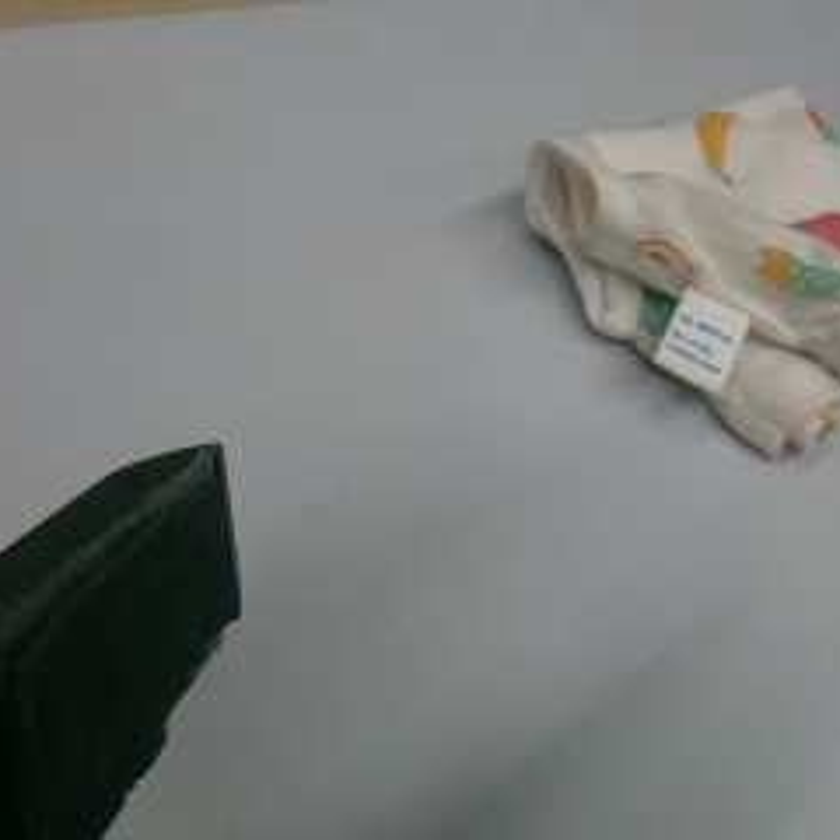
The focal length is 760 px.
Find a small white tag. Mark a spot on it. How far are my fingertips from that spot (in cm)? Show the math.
Where the fingertips would meet: pixel (608, 463), depth ≈ 11.2 cm
Small white tag: pixel (705, 330), depth ≈ 21.0 cm
Forward = object depth - fingertip depth = 21.0 - 11.2 = 9.8 cm
Right of the fingertips ≈ 3.6 cm
Down from the fingertips ≈ -3.1 cm
Distance = sqrt(forward^2 + right^2 + down^2) = sqrt(9.8^2 + 3.6^2 + (-3.1)^2) = 10.9 cm
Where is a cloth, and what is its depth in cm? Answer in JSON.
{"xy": [722, 201], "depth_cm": 23.1}
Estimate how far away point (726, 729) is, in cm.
15.6
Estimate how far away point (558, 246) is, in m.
0.244
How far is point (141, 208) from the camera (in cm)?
23.2
